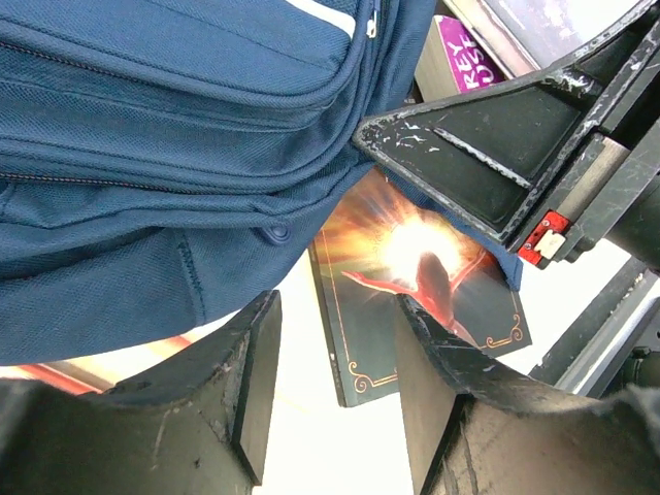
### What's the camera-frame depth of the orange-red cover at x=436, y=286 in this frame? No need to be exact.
28cm

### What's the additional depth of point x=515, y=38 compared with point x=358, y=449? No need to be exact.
4cm

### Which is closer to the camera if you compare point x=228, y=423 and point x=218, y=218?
Point x=228, y=423

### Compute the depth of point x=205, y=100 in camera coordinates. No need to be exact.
15cm

